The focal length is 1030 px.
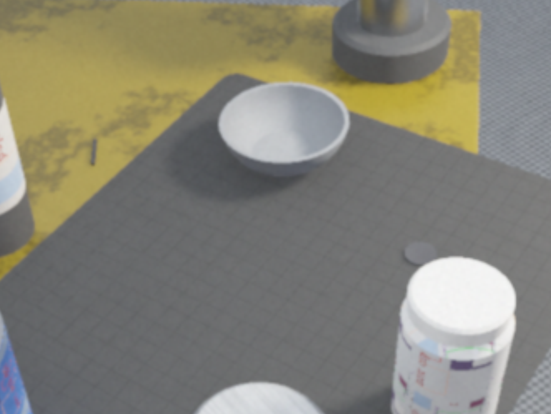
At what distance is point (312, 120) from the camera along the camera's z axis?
82.9cm

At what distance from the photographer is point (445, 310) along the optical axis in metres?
0.55

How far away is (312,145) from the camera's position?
0.82m

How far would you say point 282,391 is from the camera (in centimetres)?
60.1
